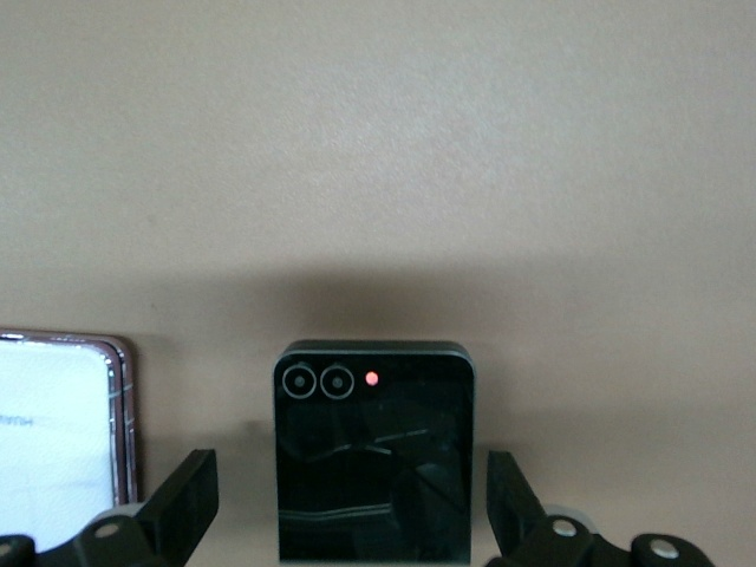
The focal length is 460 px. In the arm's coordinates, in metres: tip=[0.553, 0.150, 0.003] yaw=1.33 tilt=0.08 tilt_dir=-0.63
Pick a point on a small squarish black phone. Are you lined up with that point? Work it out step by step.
Small squarish black phone: at (375, 455)
Where the gripper would land: (352, 461)
Offset right in the picture ≈ 0.009 m
Offset up in the picture ≈ 0.005 m
Picture right, in the arm's axes = (cos(yaw), sin(yaw)) = (cos(1.33), sin(1.33)) = (0.238, 0.971)
Picture up, in the arm's axes = (-sin(yaw), cos(yaw)) = (-0.971, 0.238)
Move = offset right × picture right + offset up × picture up = 0.009 × (0.238, 0.971) + 0.005 × (-0.971, 0.238) = (-0.003, 0.010) m
Target = tip + move = (0.553, 0.150) + (-0.003, 0.010) = (0.550, 0.160) m
Length of the move = √((-0.003)² + 0.010²) = 0.010 m
Lined up (within 0.02 m)? 0.010 < 0.02, so yes
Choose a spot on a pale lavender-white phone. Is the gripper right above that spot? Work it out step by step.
Pale lavender-white phone: at (59, 425)
Where the gripper would land: (352, 461)
Offset right in the picture ≈ -0.104 m
Offset up in the picture ≈ 0.015 m
Picture right, in the arm's axes = (cos(yaw), sin(yaw)) = (cos(1.33), sin(1.33)) = (0.238, 0.971)
Picture up, in the arm's axes = (-sin(yaw), cos(yaw)) = (-0.971, 0.238)
Move = offset right × picture right + offset up × picture up = -0.104 × (0.238, 0.971) + 0.015 × (-0.971, 0.238) = (-0.039, -0.097) m
Target = tip + move = (0.553, 0.150) + (-0.039, -0.097) = (0.514, 0.053) m
Length of the move = √((-0.039)² + (-0.097)²) = 0.105 m
Lined up (within 0.02 m)? 0.105 ≥ 0.02, so no
